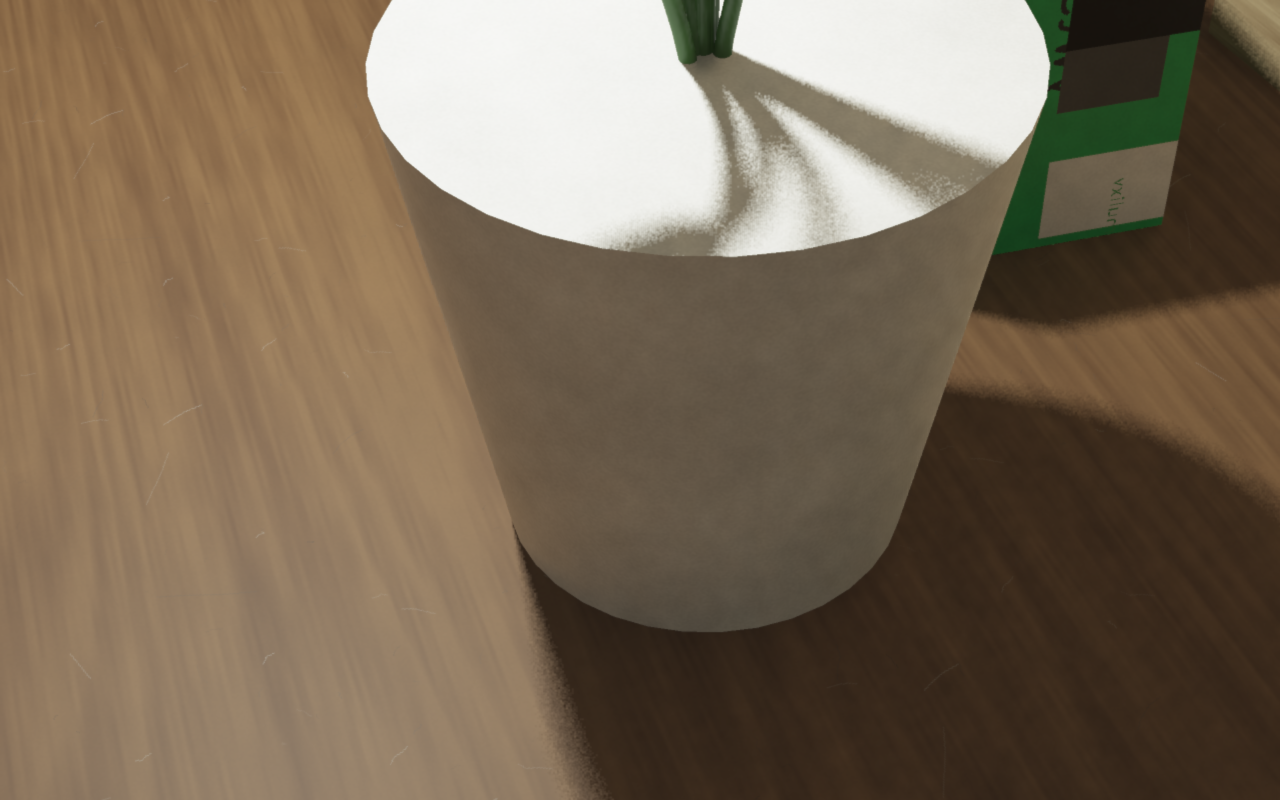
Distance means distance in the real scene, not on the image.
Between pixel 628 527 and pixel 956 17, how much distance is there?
5.17 inches

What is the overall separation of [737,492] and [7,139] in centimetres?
31.6

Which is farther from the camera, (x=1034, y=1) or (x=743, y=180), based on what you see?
(x=1034, y=1)

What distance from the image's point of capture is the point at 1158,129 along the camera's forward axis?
1.807ft

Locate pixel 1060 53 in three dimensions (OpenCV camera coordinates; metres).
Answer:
(0.112, -0.092, 0.525)

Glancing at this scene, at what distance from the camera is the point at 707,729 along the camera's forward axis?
1.449 ft

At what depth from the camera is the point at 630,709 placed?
446 mm

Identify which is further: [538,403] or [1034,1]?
[1034,1]

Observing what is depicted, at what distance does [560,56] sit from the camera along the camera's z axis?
413 millimetres

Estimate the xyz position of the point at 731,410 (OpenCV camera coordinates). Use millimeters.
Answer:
(18, 2, 397)

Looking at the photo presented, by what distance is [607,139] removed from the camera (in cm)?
39.0

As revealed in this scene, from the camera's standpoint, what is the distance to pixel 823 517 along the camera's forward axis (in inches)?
17.20

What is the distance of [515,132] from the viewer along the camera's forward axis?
39.2cm

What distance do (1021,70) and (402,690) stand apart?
0.195 meters

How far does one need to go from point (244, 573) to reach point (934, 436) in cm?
17.9

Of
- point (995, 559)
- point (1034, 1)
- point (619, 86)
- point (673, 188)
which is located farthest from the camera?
point (1034, 1)

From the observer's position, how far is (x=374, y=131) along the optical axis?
2.035 feet

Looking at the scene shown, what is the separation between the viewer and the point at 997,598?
469 mm

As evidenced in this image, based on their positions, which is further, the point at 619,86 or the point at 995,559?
the point at 995,559

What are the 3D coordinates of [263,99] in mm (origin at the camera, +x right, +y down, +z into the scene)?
(-122, -97, 635)

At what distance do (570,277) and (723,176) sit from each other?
0.036 m

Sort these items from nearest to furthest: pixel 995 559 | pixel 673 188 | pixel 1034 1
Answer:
1. pixel 673 188
2. pixel 995 559
3. pixel 1034 1
